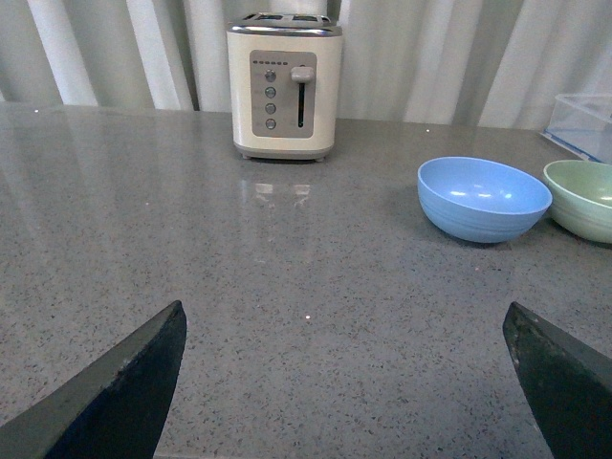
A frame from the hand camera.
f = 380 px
Going 20 centimeters along the direction the fingers point: short of the blue bowl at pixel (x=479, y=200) still?
Answer:
yep
Is the target, the blue bowl, left or right of where the fingers are? Answer in a sentence.
Answer:
The answer is right.
